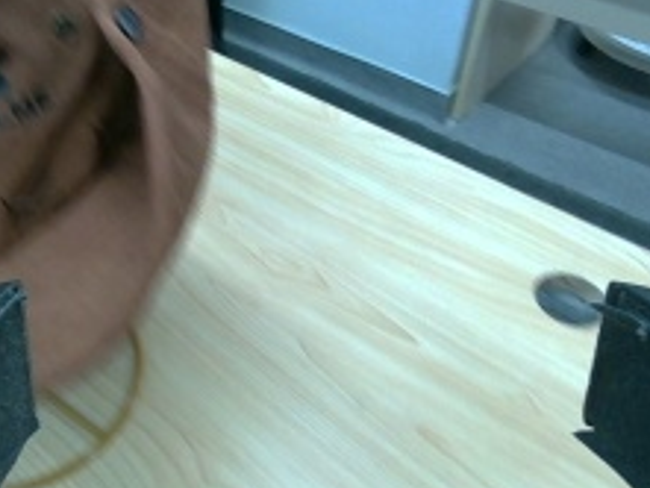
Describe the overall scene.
The camera looks down at a light wood-grain surface, with dark gripper fingers at the left and right edges. A blurry brown fabric item with dark markings fills the upper left, partly covering a thin yellowish ring. Grey and white shelving or cabinetry runs along the upper right.

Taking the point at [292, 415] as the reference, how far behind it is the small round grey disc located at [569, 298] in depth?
9.1 cm

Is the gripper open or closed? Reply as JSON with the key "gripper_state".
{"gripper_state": "open"}

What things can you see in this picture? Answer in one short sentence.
A brown fabric item, a yellowish ring, a small grey round thing, two dark gripper fingers, a pale wood-grain surface and part of a shelf or cabinet.

